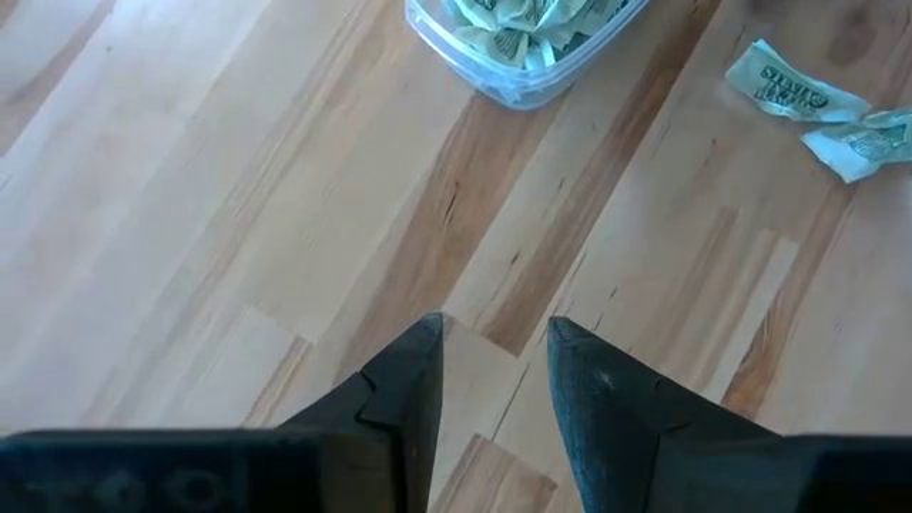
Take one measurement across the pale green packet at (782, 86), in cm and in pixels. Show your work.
Physical size ≈ 5.4 cm
Endpoints: (738, 61), (841, 121)
Size in the image = √((841 - 738)² + (121 - 61)²) = 119 px
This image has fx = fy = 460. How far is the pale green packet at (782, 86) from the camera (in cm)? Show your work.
Depth = focal length · physical size / size in the image = 460 · 5.4 / 119 = 20.9 cm
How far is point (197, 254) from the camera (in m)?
0.24
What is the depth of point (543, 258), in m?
0.23
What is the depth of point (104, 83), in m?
0.27
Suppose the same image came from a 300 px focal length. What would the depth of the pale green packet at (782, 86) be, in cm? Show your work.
Depth = focal length · physical size / size in the image = 300 · 5.4 / 119 = 13.6 cm
